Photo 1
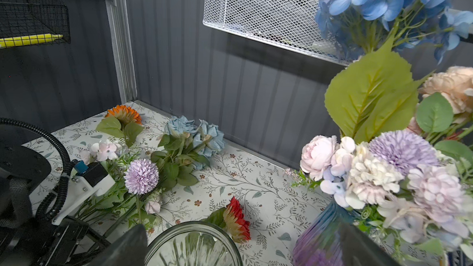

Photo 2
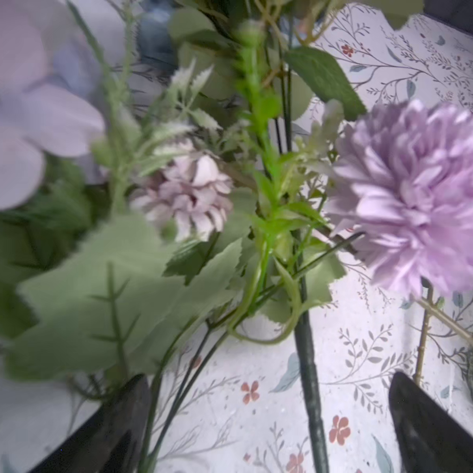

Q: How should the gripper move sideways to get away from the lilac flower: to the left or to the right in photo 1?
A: Right.
